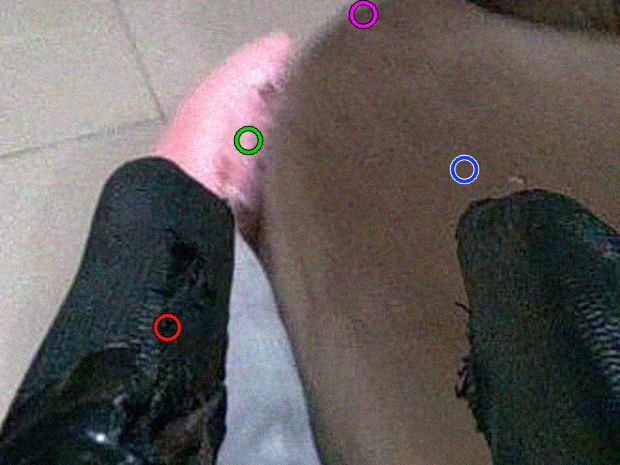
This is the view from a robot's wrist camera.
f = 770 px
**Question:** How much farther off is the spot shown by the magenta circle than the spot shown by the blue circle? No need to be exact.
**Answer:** 0.15 m

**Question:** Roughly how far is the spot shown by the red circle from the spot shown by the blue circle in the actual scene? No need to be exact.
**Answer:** 0.57 m

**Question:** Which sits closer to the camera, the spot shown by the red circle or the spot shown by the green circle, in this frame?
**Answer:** the spot shown by the red circle

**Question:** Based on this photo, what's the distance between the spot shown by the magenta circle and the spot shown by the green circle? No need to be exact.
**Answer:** 0.19 m

